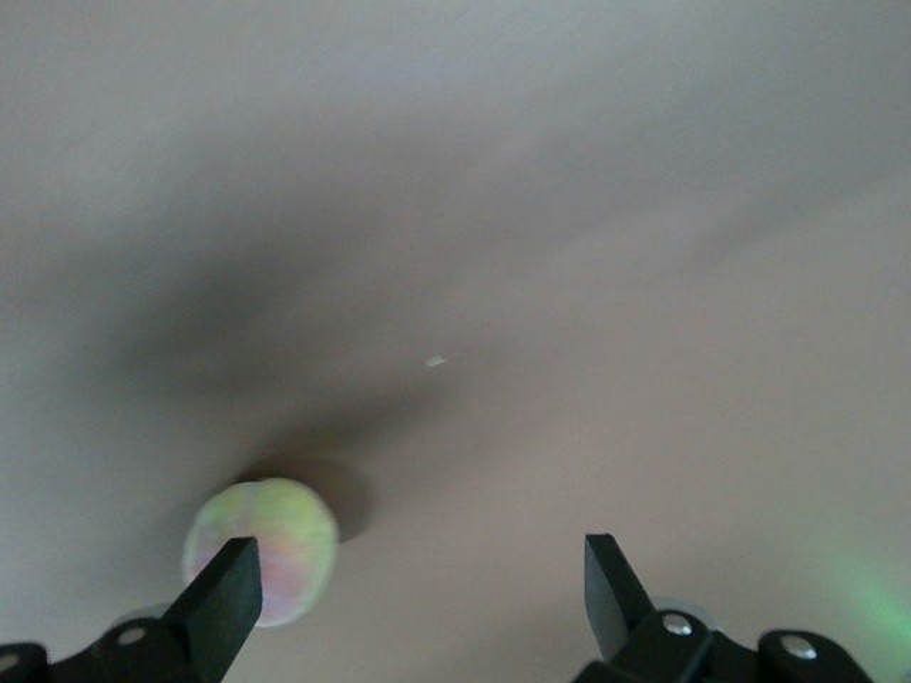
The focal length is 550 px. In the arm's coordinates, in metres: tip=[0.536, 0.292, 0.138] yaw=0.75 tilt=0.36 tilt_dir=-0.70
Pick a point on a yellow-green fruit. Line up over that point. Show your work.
Yellow-green fruit: at (276, 511)
Going straight down, the gripper lands at: (422, 336)
Gap right in the image ≈ -0.081 m
Gap up in the image ≈ -0.084 m
Image right, in the arm's axes = (cos(yaw), sin(yaw)) = (cos(0.75), sin(0.75)) = (0.732, 0.682)
Image up, in the arm's axes = (-sin(yaw), cos(yaw)) = (-0.682, 0.732)
Move = gap right × image right + gap up × image up = -0.081 × (0.732, 0.682) + (-0.084) × (-0.682, 0.732) = (-0.002, -0.117) m
Goal = tip + move = (0.536, 0.292) + (-0.002, -0.117) = (0.534, 0.175) m
Distance to move = √((-0.002)² + (-0.117)²) = 0.117 m
Lined up before the move (within 0.02 m)? 0.117 ≥ 0.02, so no
